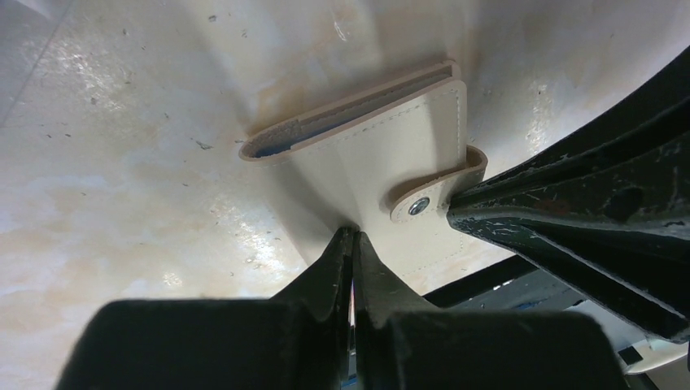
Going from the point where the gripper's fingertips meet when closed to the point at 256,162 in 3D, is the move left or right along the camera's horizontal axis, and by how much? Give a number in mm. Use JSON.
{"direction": "left", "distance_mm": 29}

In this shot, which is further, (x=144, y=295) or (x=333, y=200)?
(x=144, y=295)

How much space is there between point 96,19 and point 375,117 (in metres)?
0.075

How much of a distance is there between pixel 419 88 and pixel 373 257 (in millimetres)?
59

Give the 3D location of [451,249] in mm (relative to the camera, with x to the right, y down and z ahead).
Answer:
(51, 28, 178)

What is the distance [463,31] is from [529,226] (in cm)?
6.8

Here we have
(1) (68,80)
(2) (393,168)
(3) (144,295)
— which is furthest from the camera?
(3) (144,295)

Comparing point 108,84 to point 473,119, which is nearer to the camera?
point 108,84

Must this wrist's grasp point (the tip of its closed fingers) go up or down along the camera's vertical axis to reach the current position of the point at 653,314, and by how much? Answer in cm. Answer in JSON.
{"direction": "down", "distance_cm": 1.8}

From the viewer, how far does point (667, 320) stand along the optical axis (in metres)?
0.104

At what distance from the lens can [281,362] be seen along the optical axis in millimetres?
30

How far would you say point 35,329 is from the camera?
15.3 cm

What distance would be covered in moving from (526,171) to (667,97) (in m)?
0.041

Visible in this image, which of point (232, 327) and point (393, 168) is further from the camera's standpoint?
point (393, 168)

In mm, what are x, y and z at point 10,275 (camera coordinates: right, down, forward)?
(-126, 30, 128)

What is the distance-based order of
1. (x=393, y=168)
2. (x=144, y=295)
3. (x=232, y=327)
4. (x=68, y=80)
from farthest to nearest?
1. (x=144, y=295)
2. (x=393, y=168)
3. (x=68, y=80)
4. (x=232, y=327)

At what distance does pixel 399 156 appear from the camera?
0.122 meters

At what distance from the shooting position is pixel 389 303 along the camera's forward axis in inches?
2.95

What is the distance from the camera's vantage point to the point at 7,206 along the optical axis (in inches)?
4.32

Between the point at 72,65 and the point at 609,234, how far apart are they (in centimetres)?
15.2

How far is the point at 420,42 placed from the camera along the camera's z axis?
112 mm

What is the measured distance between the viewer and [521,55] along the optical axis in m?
0.127

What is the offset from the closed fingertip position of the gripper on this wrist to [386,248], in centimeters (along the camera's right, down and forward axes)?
(1.7, 0.5, 1.2)

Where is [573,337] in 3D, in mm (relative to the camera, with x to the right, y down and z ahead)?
(20, 13, 31)

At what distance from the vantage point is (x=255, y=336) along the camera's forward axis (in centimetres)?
3.1

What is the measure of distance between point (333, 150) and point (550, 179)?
67mm

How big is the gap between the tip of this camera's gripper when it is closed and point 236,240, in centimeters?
4.9
